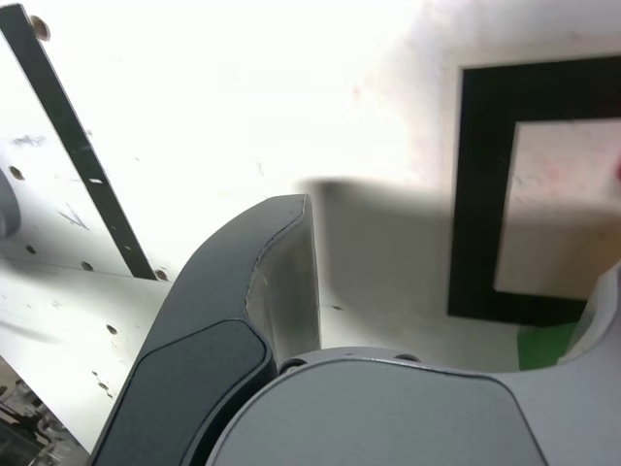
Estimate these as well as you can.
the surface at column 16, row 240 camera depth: 0.267 metres
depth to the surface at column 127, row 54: 0.152 metres
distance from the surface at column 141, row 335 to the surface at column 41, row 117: 0.165 metres
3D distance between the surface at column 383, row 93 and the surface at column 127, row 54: 0.105 metres
